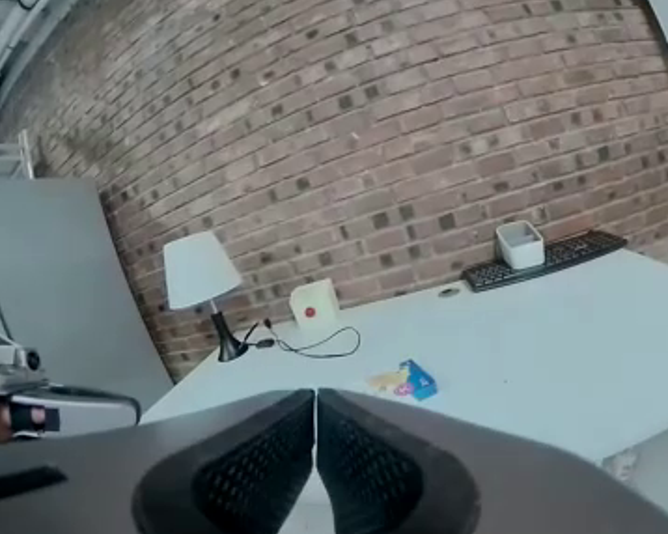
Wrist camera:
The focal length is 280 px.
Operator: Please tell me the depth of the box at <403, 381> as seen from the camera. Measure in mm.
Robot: Roughly 422 mm.
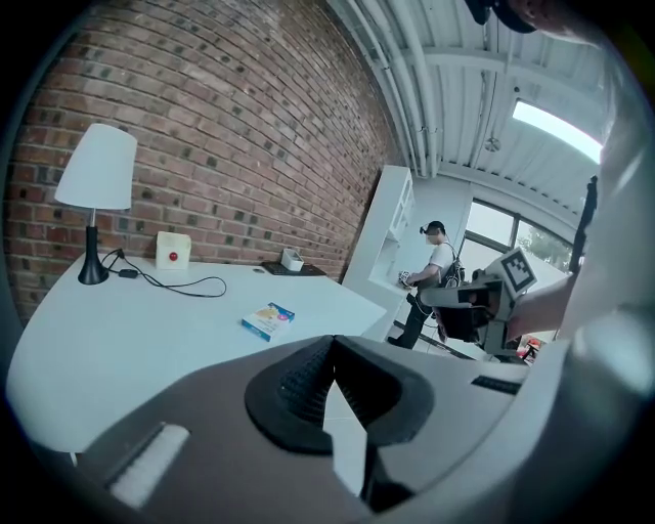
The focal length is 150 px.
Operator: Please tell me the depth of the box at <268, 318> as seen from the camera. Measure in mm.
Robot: Roughly 376 mm.
